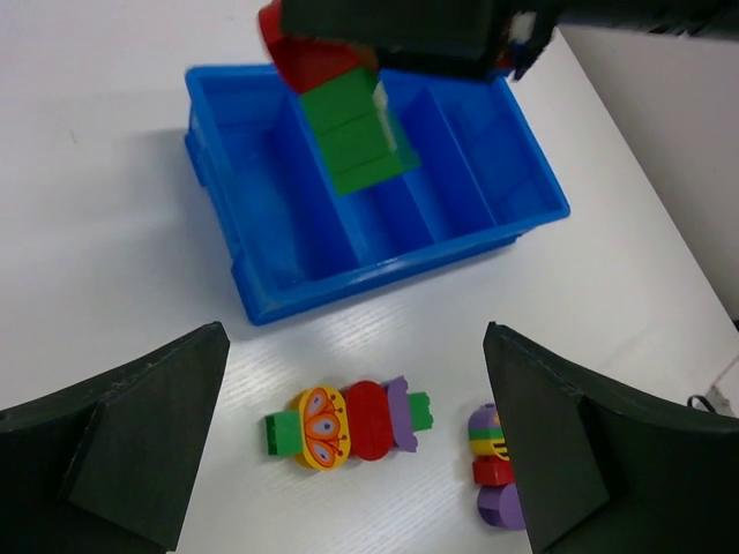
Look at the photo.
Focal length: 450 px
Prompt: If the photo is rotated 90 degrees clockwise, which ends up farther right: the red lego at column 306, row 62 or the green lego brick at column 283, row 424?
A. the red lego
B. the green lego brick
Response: A. the red lego

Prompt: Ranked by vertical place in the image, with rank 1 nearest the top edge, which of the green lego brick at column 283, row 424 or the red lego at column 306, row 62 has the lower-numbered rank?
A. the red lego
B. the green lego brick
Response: A. the red lego

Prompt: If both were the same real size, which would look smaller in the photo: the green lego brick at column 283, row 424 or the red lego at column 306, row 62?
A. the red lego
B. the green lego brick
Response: B. the green lego brick

